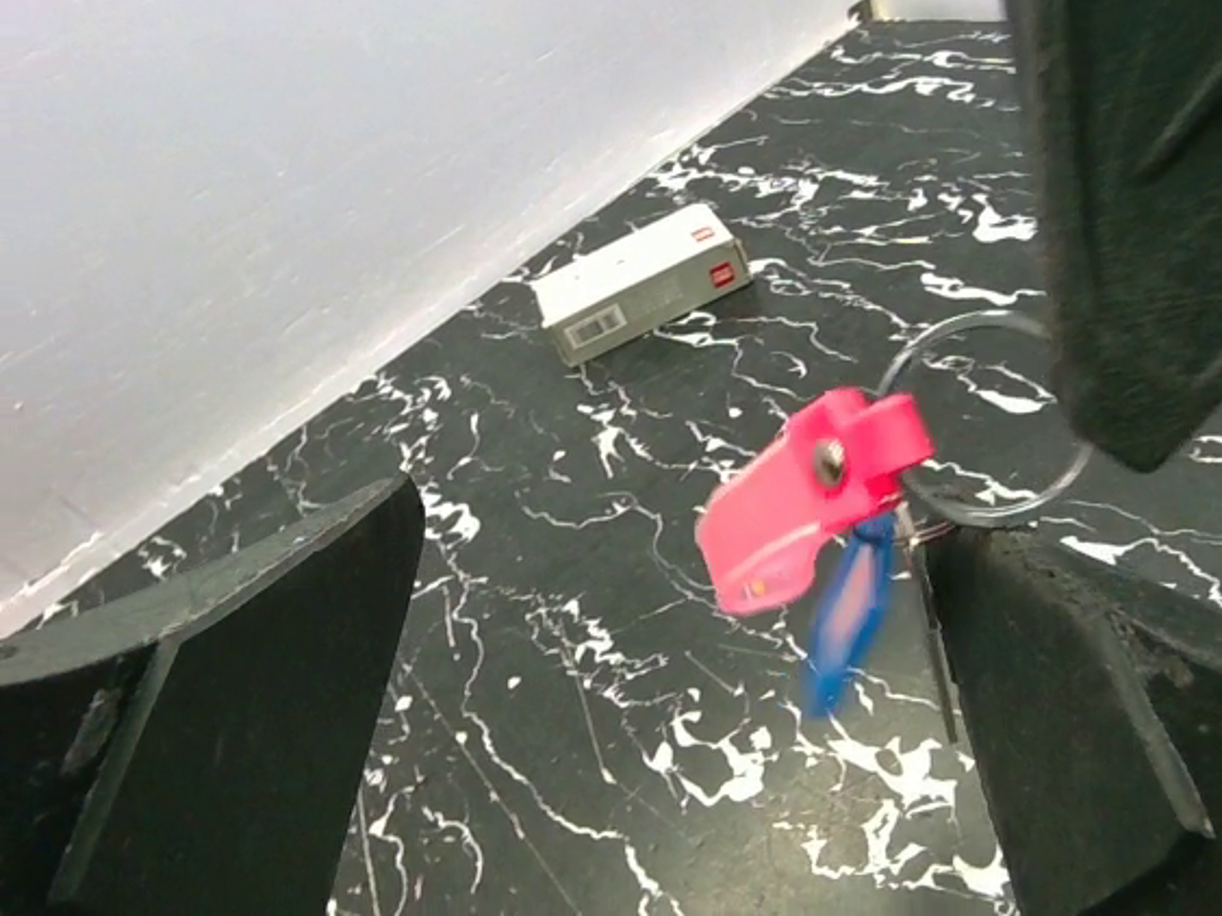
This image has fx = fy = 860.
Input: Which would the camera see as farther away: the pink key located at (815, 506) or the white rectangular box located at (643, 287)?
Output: white rectangular box
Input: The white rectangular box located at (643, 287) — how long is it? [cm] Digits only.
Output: 11.4
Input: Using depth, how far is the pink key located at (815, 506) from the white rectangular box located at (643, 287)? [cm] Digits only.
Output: 33.9
